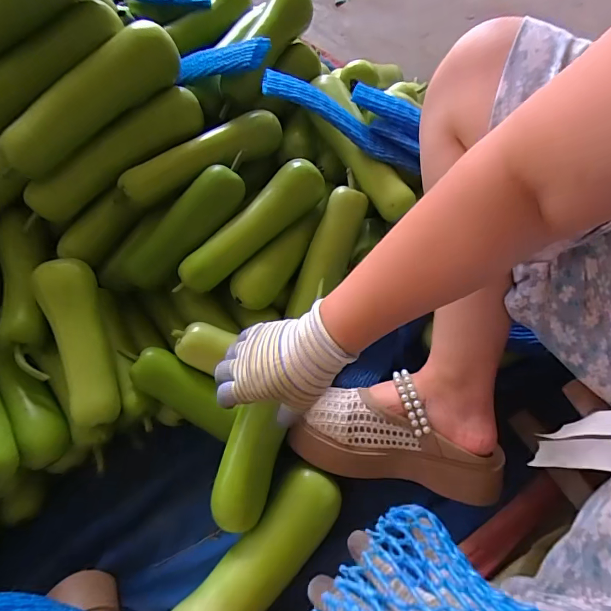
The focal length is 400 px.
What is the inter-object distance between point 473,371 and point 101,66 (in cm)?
53.6

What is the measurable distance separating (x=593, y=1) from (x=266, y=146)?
1000mm

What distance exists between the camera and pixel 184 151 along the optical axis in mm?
532

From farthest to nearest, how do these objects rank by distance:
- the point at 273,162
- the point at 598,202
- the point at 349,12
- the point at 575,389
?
the point at 349,12, the point at 273,162, the point at 575,389, the point at 598,202

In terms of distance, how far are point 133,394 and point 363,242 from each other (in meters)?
0.38

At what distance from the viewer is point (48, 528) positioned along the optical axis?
0.50m

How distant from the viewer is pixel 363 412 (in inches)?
18.39

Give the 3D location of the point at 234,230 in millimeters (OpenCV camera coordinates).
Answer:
(-94, -98, 531)

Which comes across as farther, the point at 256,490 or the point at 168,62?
the point at 168,62

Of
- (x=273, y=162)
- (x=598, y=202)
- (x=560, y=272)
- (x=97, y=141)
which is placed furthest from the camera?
(x=273, y=162)

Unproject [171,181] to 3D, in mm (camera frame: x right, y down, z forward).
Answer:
(-180, -167, 544)

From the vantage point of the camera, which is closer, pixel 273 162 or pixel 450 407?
pixel 450 407

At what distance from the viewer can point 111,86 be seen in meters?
0.47

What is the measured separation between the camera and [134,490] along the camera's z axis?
529mm

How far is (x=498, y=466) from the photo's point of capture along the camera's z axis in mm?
459

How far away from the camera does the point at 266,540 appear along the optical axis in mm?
436

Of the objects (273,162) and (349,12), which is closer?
(273,162)

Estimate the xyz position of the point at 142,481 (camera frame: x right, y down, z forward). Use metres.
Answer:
(-0.215, 0.233, 0.534)

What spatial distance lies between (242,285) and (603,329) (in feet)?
1.31

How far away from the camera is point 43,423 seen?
18.66 inches

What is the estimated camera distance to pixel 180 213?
53.3cm

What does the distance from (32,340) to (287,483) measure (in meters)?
0.35

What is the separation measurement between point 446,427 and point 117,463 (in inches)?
16.67
